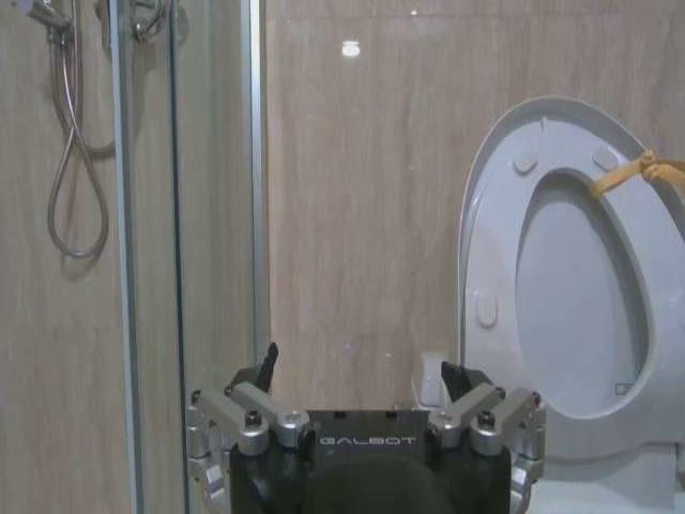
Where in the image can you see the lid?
[573, 278]

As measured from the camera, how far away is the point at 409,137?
795 millimetres
